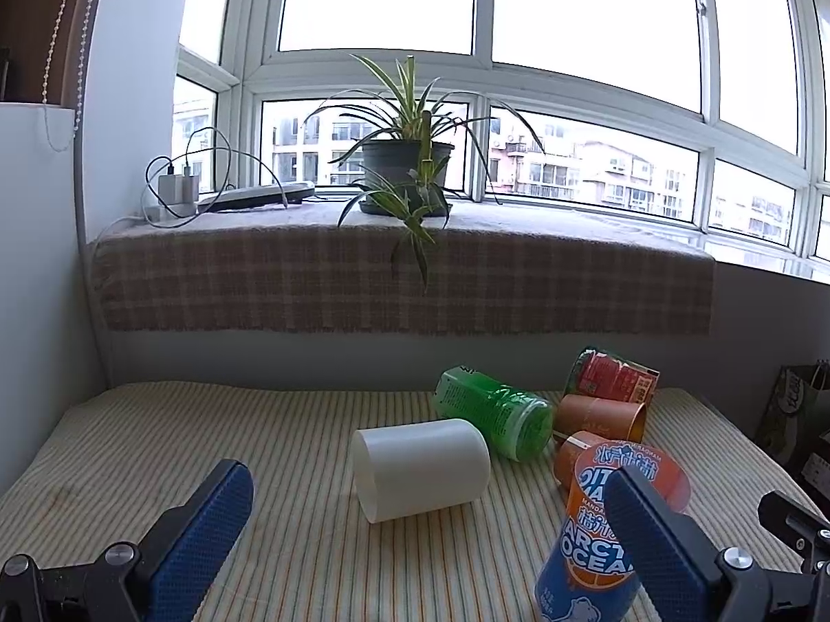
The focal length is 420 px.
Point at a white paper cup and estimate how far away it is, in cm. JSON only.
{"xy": [414, 468], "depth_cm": 29.4}
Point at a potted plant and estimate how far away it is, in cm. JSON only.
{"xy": [406, 124], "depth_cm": 58.2}
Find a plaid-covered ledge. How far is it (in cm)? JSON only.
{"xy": [509, 269], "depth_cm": 52.1}
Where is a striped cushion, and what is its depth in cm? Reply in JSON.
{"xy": [329, 620], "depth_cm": 22.5}
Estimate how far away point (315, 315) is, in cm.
51.7
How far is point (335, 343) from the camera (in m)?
0.54
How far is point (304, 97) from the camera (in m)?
1.07
